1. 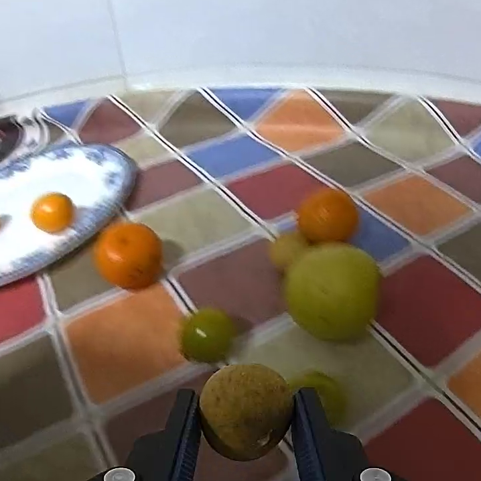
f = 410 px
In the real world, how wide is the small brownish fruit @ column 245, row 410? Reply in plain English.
The small brownish fruit @ column 245, row 410: about 2.6 centimeters.
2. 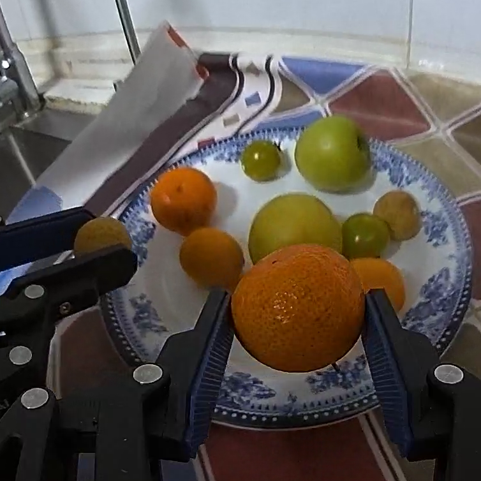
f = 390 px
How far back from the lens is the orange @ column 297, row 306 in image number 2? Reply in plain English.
10.2 centimeters.
